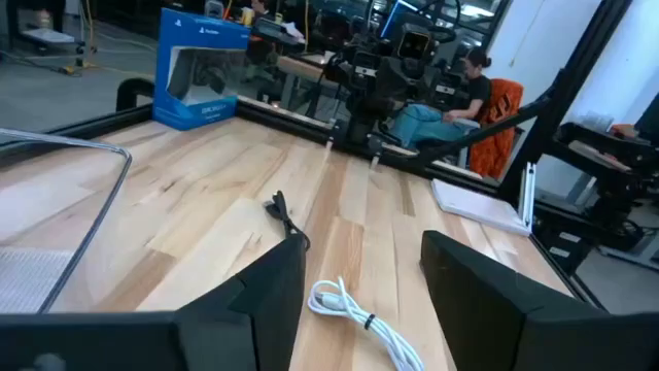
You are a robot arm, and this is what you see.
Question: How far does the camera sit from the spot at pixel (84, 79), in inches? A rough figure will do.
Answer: Around 113 in.

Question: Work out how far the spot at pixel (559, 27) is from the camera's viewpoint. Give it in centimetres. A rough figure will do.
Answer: Around 335 cm.

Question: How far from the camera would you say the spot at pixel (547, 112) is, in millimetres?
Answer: Around 661 mm.

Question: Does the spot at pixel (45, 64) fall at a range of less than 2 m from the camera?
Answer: No.

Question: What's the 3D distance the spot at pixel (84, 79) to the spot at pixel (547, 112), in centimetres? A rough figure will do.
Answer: Around 349 cm.

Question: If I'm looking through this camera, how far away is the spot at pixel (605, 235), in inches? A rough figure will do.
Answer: Around 29 in.

